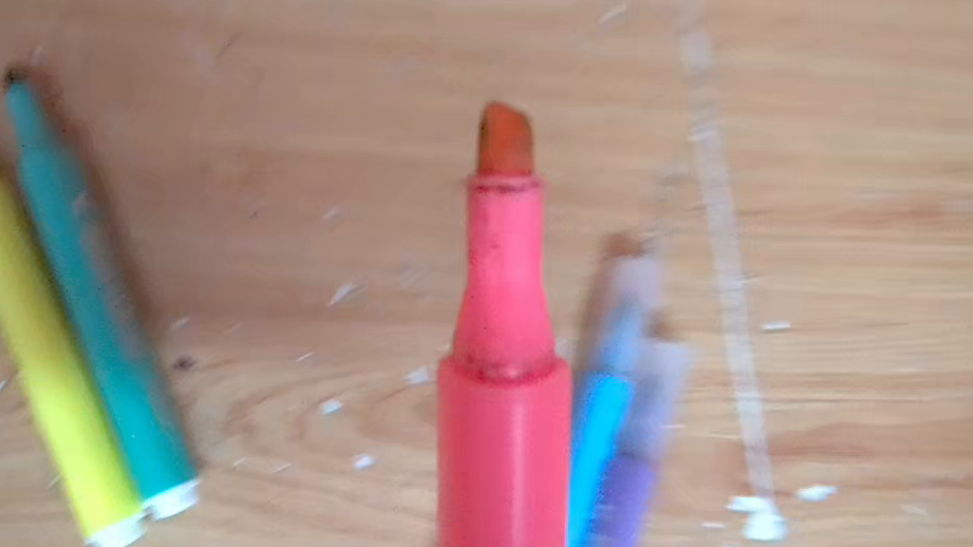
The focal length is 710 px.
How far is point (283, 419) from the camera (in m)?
0.209
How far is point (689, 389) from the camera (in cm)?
23.1
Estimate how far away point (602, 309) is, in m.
0.227
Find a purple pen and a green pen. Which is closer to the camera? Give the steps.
Purple pen: at (662, 364), depth ≈ 21.8 cm
Green pen: at (63, 210), depth ≈ 19.2 cm
Compare the depths: 19.2 < 21.8
Answer: green pen
